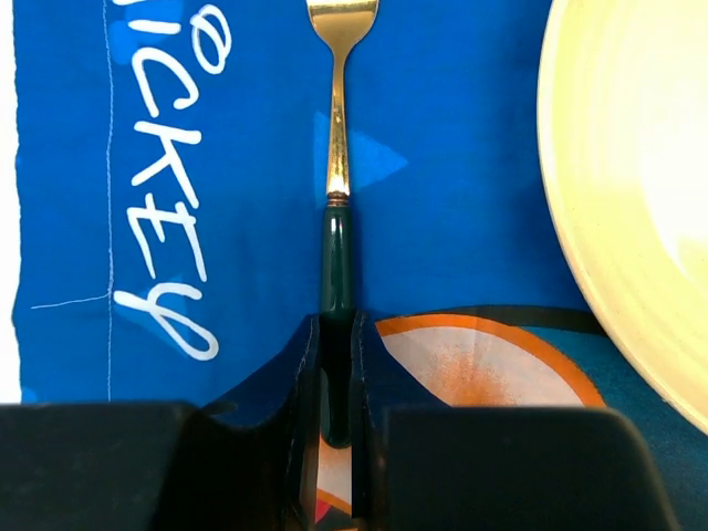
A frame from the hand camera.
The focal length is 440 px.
**Question:** Please report the distance between the lens and the point at (283, 453). Answer in inches. Round it.
**Answer:** 3 in

**Question:** Camera distance of the gold fork near (334, 166), in inches? Round it.
**Answer:** 6 in

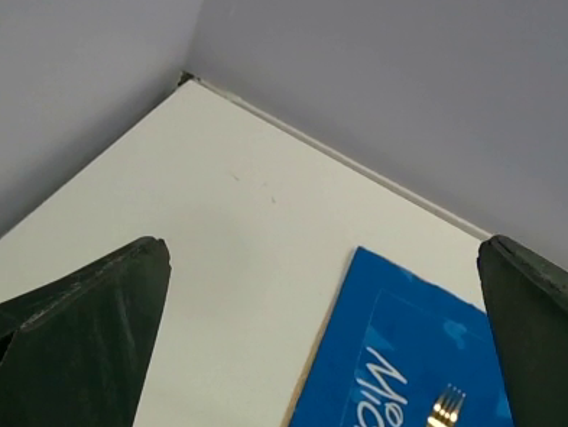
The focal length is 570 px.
**Question:** Please report the distance between the lens and the fork near (440, 417). Answer in inches. Round it.
**Answer:** 21 in

**Question:** Camera distance of the point at (174, 157), in inches? Round it.
**Answer:** 26 in

